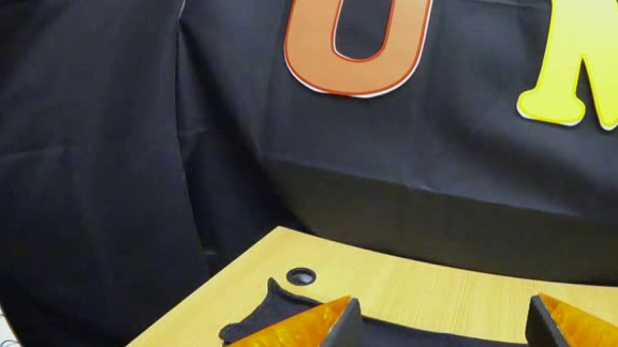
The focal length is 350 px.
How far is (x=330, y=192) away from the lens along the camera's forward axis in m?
0.659

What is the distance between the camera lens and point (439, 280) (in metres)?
0.560

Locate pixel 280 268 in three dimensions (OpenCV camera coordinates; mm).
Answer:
(-63, 195, 624)

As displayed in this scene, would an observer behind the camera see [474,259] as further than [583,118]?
Yes

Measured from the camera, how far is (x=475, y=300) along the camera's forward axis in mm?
491

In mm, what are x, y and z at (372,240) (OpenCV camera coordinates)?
(122, 151, 662)

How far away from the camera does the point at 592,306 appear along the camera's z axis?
1.332ft

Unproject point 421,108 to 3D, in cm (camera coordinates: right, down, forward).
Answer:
(17.8, -12.1, 52.5)

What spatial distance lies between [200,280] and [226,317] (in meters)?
0.419

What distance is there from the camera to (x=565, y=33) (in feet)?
1.182

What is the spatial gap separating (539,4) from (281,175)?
59.0cm

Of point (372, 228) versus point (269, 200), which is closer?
point (372, 228)

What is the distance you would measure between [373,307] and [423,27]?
0.523 m

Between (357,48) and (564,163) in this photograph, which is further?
(357,48)

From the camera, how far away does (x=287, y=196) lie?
0.735 metres

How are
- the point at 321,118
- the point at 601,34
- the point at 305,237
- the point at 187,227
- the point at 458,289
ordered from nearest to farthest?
the point at 601,34 < the point at 458,289 < the point at 321,118 < the point at 305,237 < the point at 187,227

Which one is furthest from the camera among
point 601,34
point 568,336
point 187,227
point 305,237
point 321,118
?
point 187,227

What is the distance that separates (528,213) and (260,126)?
549 millimetres

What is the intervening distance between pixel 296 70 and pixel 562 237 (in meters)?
0.606

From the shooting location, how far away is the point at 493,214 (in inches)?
19.95

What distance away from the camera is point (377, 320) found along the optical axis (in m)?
0.465

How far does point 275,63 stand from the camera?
66.8cm

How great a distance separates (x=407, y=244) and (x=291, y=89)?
1.331 feet
